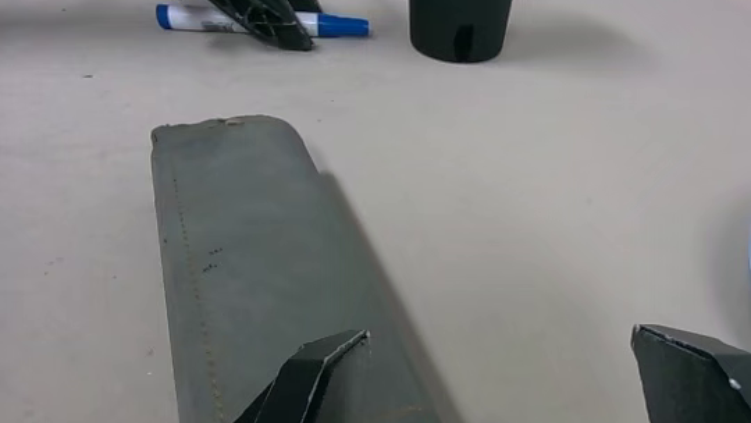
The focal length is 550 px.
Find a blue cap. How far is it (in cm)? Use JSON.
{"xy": [331, 25], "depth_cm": 28.9}
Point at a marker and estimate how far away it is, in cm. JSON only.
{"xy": [181, 18], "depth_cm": 28.1}
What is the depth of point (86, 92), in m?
0.238
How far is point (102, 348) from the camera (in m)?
0.145
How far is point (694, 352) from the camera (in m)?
0.079
